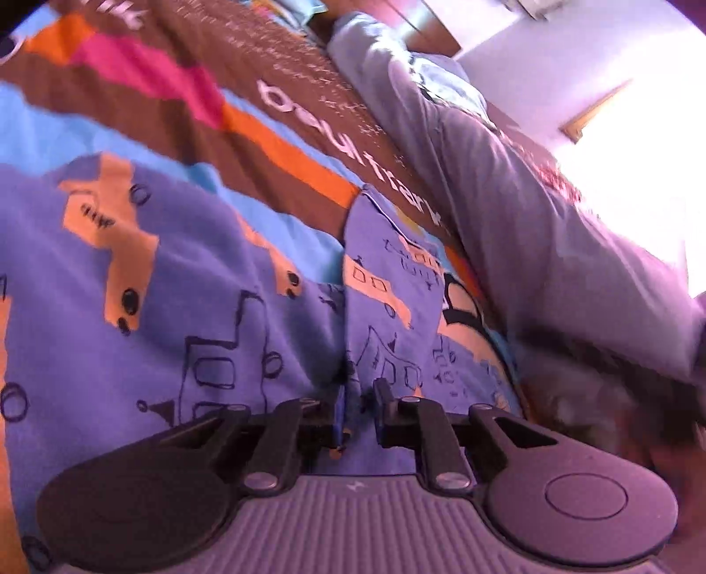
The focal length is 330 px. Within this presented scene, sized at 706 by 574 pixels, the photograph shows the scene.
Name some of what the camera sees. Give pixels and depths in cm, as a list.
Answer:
- pants [507, 198]: 49.2 cm
- bedspread [274, 146]: 24.8 cm

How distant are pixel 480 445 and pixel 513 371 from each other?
418mm

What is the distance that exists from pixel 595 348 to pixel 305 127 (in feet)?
1.49

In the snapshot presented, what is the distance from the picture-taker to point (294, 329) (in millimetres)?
147

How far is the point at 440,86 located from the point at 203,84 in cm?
115.8

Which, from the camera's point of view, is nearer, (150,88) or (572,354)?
(150,88)

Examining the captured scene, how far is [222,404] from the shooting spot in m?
0.10

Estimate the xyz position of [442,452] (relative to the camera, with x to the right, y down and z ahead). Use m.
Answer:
(0.020, 0.034, 0.069)

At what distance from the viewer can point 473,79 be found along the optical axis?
1388mm

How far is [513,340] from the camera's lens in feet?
1.54

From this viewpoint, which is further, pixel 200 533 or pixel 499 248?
pixel 499 248

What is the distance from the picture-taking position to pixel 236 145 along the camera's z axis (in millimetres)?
200

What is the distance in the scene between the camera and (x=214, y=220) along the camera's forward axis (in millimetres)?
129

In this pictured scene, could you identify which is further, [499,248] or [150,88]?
[499,248]

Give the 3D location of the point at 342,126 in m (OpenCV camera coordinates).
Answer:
(-0.023, -0.277, 0.451)

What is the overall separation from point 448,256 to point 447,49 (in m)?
1.69

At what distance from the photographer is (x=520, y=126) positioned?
1185mm

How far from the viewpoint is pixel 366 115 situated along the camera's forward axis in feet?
2.08
